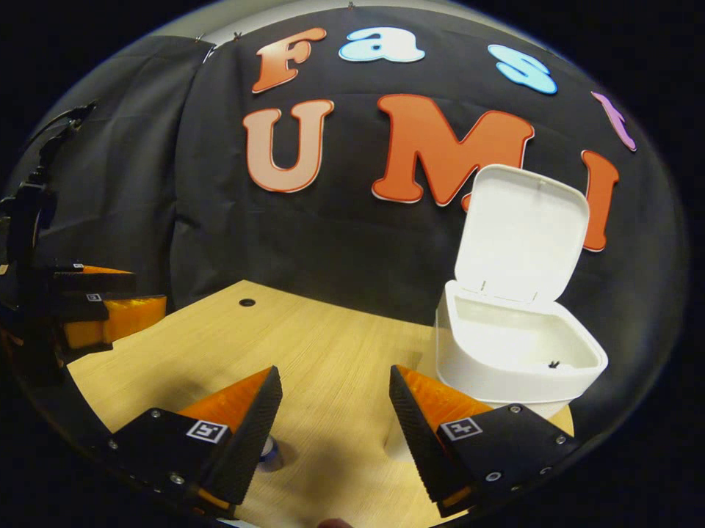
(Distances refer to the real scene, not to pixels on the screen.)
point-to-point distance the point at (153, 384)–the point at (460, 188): 79.3 centimetres
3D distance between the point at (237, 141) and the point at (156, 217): 34.9 centimetres
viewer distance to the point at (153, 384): 27.3 centimetres
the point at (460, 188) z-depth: 44.9 centimetres
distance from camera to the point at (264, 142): 53.6 centimetres
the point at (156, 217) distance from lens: 48.2 centimetres
